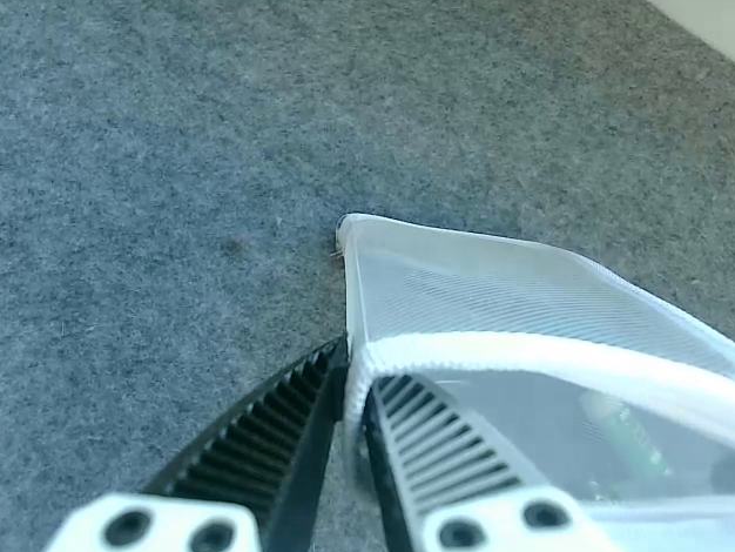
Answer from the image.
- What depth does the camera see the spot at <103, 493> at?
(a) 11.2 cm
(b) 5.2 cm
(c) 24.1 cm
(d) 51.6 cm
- c
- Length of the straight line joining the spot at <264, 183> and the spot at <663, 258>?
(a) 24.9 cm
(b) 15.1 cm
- a
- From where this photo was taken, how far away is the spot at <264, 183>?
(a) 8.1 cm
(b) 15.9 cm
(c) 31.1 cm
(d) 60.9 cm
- c
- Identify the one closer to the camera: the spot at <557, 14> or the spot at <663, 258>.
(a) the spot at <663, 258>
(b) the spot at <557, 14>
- a
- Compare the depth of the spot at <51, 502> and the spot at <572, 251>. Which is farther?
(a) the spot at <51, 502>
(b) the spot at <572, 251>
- b
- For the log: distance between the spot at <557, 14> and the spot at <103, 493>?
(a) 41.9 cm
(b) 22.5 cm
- a
